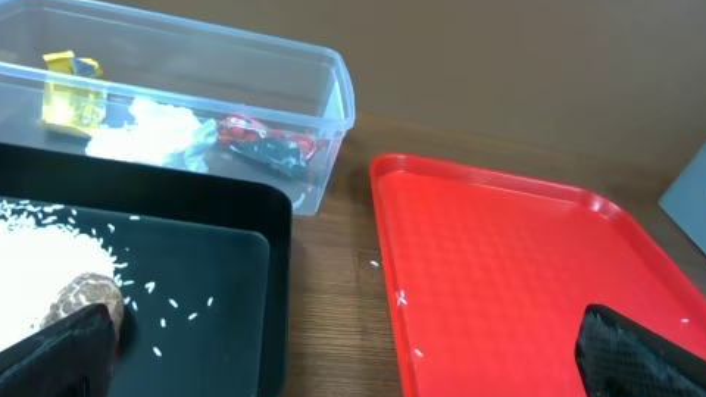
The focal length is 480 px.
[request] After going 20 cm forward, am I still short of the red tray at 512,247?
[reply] Yep
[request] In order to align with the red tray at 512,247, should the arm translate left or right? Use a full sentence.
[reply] The lateral correction needed for the red tray at 512,247 is to the right.
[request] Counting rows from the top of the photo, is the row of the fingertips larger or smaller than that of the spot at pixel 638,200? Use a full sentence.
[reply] The row number is larger for the fingertips.
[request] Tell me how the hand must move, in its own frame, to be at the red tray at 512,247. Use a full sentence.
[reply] In the gripper frame, the offset from the fingertips to the red tray at 512,247 is 15.0 cm right, 19.4 cm down and 29.0 cm forward.
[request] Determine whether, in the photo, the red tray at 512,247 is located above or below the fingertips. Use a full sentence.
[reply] The red tray at 512,247 appears above the fingertips in the photo.
